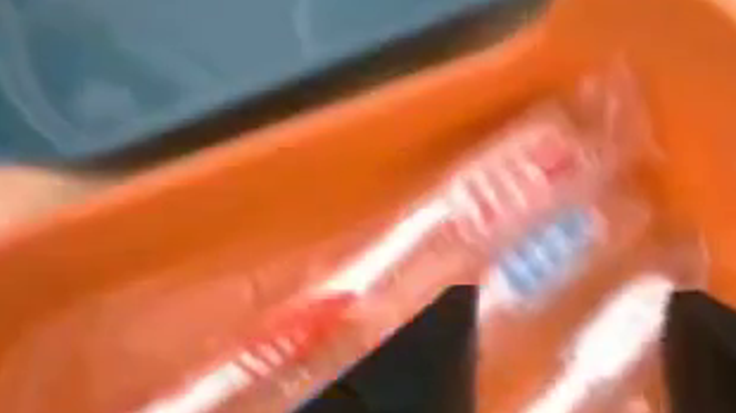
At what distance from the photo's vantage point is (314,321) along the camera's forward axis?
0.178 meters

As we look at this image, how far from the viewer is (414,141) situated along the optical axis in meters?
0.177

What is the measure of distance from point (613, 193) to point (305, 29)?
0.102 meters

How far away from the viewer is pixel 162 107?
225mm

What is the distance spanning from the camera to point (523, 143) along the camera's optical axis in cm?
18.0

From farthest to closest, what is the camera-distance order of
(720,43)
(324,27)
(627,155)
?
(324,27), (627,155), (720,43)

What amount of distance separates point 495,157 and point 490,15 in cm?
4.5

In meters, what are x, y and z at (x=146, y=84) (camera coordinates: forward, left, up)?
(0.226, 0.061, 0.034)

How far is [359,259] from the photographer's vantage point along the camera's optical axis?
0.182m

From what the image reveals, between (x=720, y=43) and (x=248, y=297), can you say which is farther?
(x=248, y=297)

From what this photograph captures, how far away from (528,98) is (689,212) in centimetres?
4.9

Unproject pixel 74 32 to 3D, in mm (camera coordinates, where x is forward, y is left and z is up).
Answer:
(229, 81, 49)

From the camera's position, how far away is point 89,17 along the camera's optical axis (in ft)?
0.754

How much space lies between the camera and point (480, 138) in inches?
7.23

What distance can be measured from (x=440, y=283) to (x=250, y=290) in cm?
4.7

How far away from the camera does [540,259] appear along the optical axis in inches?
7.15

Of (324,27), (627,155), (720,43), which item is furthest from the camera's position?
(324,27)

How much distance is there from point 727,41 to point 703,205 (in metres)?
0.043

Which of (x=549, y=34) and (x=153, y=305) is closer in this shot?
(x=549, y=34)

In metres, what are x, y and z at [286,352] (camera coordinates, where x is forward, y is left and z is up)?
(0.176, 0.017, -0.032)

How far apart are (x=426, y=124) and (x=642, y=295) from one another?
69 millimetres

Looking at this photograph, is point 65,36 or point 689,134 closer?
point 689,134

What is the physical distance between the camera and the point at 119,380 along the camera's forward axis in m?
0.189
